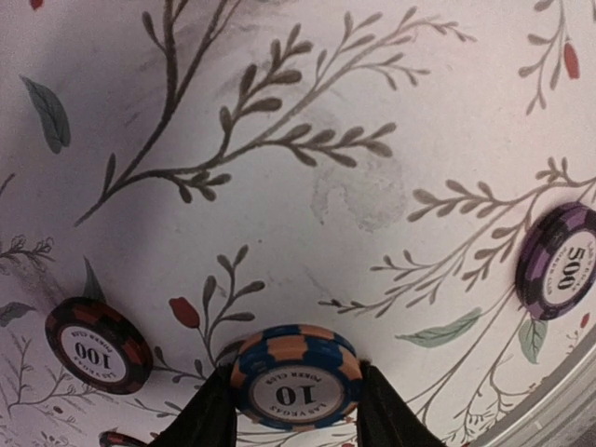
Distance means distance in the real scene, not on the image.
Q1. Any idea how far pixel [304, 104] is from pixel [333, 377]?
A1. 72 millimeters

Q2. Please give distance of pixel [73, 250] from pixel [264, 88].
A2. 71 millimeters

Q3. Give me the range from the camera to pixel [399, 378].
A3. 95 millimeters

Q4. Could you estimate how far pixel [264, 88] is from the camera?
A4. 64 millimeters

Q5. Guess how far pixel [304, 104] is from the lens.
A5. 65 millimeters

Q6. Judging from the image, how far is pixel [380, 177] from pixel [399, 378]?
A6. 70 millimeters

